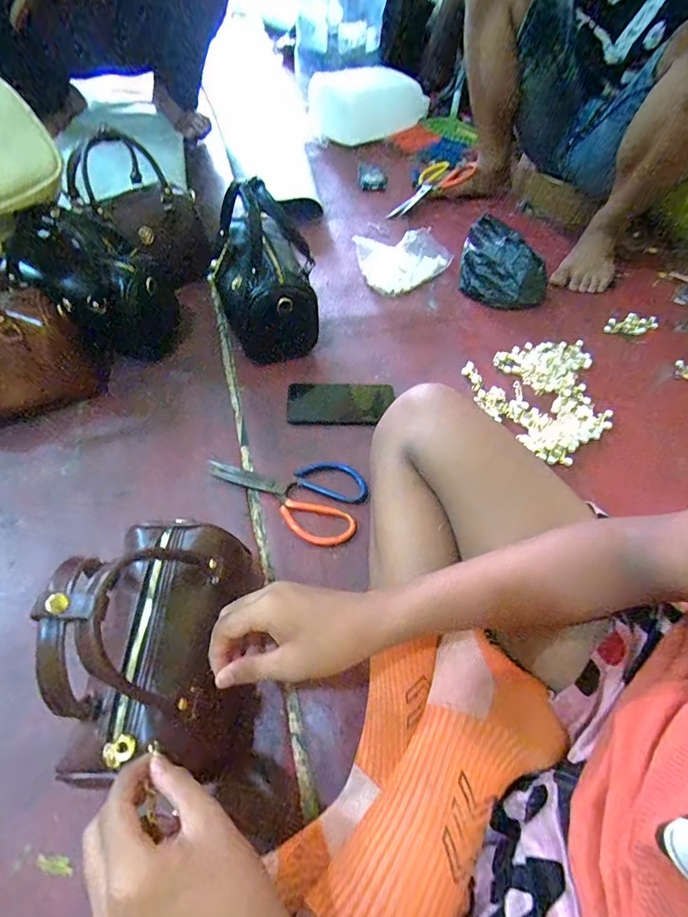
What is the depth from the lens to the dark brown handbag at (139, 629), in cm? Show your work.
Edge pixels: (200, 522), (200, 780)
Physical size across the view ≈ 22.4 cm
Size in pixels = 780 - 522 = 258 px
Focal length ≈ 430 px
Depth = focal length · physical size / size in pixels = 430 · 22.4 / 258 = 37.3 cm
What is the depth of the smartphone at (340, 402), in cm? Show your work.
Edge pixels: (286, 401), (392, 403)
Physical size across the view ≈ 16.3 cm
Size in pixels = √((392 - 286)² + (403 - 401)²) = 106 px
Depth = focal length · physical size / size in pixels = 430 · 16.3 / 106 = 66.1 cm
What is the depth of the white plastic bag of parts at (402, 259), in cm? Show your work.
Edge pixels: (356, 257), (452, 257)
Physical size across the view ≈ 18.9 cm
Size in pixels = 452 - 356 = 96 px
Depth = focal length · physical size / size in pixels = 430 · 18.9 / 96 = 84.7 cm
